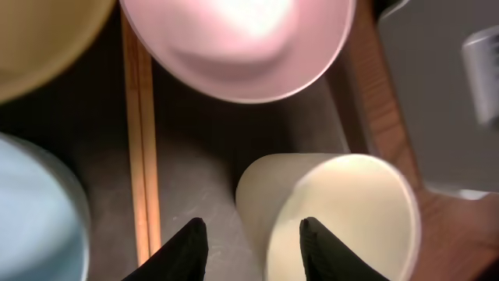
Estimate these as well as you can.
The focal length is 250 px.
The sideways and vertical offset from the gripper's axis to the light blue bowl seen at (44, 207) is 11.7 centimeters to the left and 2.4 centimeters down.
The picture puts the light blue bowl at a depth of 14.2 centimeters.
